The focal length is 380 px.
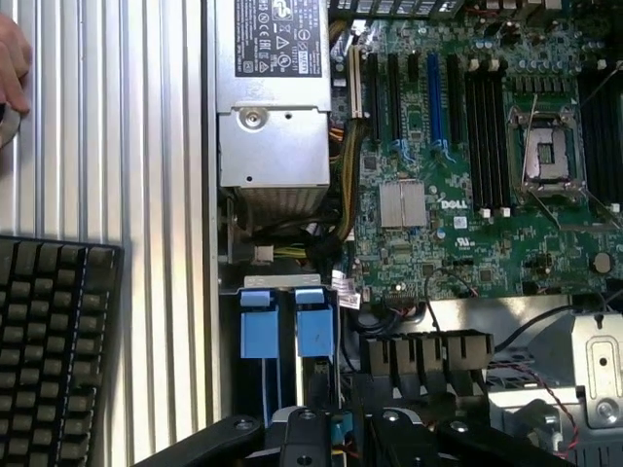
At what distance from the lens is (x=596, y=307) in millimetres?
371

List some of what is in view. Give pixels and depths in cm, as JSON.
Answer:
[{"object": "black keyboard", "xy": [54, 341], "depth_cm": 32.0}]

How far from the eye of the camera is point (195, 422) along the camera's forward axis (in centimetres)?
36.5

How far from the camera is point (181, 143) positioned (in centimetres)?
38.1

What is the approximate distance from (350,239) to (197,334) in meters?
0.18

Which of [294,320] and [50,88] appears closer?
[294,320]

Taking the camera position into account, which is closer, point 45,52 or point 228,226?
point 228,226

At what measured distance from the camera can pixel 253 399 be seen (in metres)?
0.25

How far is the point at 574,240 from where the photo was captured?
0.38m

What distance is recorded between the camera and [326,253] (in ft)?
0.97

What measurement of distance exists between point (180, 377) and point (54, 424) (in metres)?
0.10

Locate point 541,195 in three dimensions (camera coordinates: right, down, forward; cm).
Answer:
(22.5, -4.2, 36.9)

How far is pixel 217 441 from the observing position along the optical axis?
0.09 metres

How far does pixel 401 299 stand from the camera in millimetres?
356

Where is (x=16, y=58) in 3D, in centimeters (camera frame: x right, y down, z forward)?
(-27.4, -16.7, 35.3)

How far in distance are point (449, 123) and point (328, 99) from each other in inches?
8.05

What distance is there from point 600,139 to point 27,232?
1.878 feet

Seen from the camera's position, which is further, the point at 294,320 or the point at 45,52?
the point at 45,52
